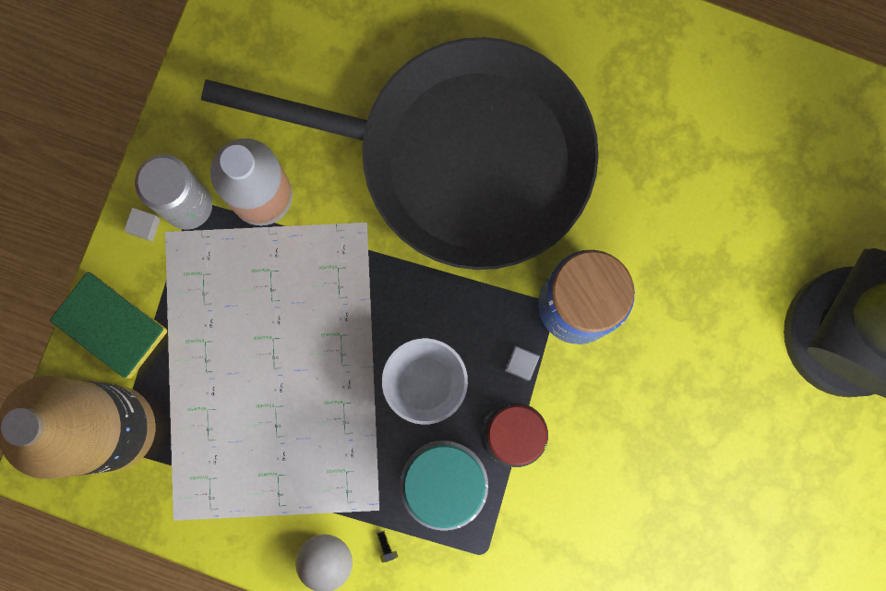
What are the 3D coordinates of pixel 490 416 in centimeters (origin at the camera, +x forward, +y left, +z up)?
(126.9, -4.5, -11.3)

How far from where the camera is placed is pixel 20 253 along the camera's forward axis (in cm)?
205.0

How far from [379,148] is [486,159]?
0.370 ft

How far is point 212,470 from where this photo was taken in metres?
1.380

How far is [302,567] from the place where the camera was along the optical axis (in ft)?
4.341

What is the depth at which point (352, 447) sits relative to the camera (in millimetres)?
1383

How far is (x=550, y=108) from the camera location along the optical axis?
4.644ft

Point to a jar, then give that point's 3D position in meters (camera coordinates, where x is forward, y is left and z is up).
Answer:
[514, 435], at (1.248, -0.066, -0.129)

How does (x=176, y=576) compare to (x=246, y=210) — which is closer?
(x=246, y=210)

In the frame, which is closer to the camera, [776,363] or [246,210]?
[246,210]

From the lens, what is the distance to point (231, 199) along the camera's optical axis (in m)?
1.279

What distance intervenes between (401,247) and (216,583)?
0.819m

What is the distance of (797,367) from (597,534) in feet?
0.874

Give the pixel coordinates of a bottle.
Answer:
(74, 428)

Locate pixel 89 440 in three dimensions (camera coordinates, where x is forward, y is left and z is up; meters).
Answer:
(1.144, 0.299, -0.122)

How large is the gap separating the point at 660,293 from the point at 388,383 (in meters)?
0.303

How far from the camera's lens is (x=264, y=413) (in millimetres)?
1386

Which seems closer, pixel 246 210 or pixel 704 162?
pixel 246 210

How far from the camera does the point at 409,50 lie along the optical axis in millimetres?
1426
